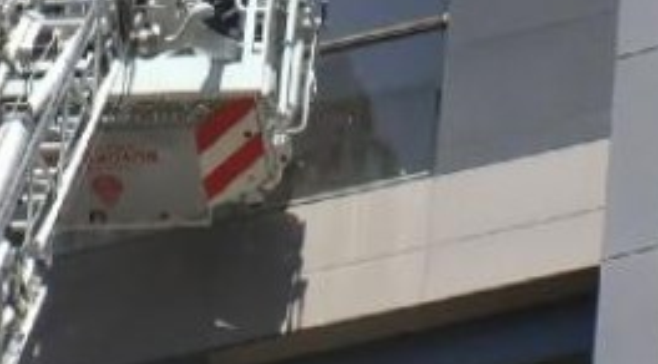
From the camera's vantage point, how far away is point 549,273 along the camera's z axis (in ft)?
126

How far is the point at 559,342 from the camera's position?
38600 mm

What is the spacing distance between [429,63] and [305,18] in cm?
102

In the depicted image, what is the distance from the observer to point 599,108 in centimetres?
3915

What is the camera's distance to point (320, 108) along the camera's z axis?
40789mm

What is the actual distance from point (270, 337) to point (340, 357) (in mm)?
515

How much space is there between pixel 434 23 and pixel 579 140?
207cm

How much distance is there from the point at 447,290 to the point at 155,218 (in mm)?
2470

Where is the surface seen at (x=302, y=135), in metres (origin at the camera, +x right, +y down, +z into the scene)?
(-0.19, -0.33, 40.69)

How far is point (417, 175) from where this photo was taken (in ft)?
131

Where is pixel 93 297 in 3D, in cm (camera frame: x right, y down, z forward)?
(-167, 82, 4045)

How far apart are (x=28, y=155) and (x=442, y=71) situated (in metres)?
3.62

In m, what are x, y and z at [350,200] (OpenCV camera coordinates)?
(0.15, 0.13, 39.99)

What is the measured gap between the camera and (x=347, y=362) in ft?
130

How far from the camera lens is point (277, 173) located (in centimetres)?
3998

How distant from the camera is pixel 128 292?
40.4 m

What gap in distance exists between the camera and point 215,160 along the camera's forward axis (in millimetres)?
39744

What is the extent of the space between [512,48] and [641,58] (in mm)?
1370
